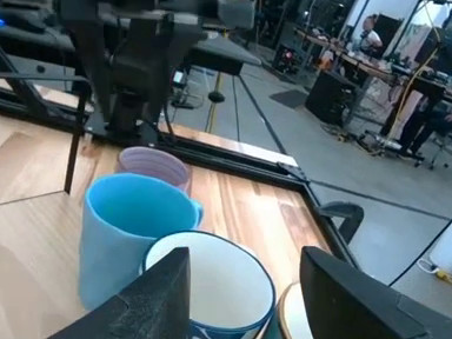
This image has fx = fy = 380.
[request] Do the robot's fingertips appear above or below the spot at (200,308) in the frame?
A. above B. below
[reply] A
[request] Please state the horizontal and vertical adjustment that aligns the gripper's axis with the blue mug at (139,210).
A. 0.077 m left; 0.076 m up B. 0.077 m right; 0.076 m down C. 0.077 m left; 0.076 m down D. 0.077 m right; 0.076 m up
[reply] C
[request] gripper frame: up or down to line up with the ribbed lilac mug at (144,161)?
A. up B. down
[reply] B
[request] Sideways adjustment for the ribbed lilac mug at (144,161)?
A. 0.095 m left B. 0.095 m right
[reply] A
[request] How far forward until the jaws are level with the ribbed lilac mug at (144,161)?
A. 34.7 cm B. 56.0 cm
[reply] A
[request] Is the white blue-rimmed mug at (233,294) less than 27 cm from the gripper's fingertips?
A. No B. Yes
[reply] B
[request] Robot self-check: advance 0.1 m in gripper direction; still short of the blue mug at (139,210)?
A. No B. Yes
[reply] B
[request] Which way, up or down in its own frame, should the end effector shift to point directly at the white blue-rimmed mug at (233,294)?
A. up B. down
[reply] B
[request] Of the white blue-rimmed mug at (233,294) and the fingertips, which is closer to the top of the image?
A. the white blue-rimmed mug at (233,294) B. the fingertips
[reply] B
